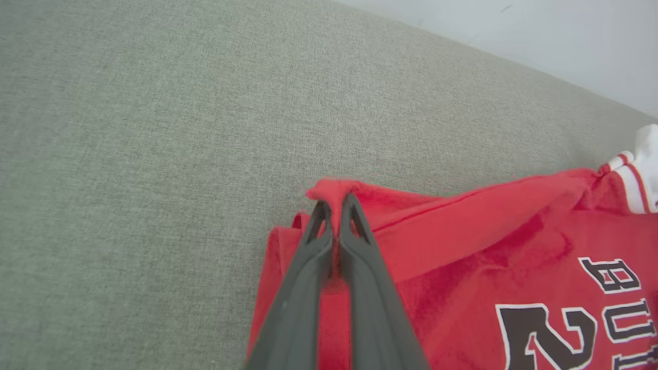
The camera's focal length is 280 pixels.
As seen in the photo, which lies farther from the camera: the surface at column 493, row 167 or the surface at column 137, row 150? The surface at column 493, row 167.
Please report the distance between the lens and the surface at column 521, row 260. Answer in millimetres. 179 mm.
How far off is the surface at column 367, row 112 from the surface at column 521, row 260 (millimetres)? 142 mm.
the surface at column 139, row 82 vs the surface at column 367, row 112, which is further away The surface at column 367, row 112.
